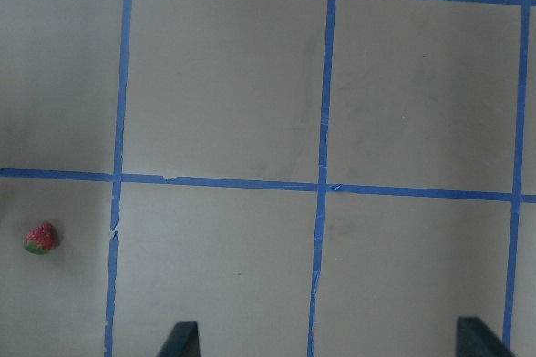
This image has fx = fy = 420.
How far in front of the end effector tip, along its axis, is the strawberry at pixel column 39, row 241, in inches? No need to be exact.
12 inches

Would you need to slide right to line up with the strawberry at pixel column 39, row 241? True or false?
False

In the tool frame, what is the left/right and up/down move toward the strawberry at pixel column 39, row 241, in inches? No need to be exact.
12 inches to the left, then 2 inches down

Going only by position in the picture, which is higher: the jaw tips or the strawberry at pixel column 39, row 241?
The strawberry at pixel column 39, row 241

